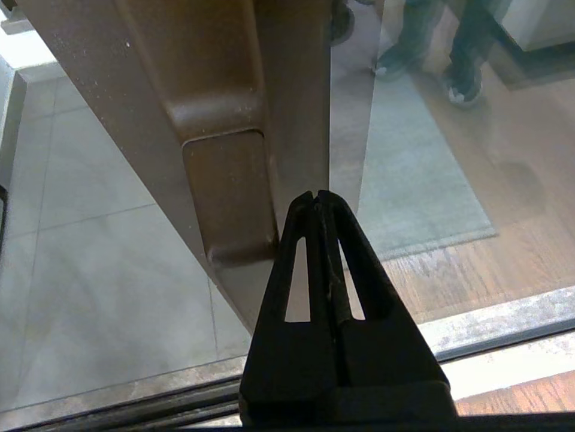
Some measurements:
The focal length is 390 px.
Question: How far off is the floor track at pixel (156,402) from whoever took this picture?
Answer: Depth: 1047 millimetres.

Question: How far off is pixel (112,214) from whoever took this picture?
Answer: Depth: 1390 millimetres.

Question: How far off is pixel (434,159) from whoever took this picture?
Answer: Depth: 1379 millimetres.

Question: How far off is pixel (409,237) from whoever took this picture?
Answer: Depth: 1245 millimetres.

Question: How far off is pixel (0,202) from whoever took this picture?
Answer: Depth: 1376 millimetres.

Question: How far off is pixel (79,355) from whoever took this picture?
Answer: Depth: 1145 millimetres.

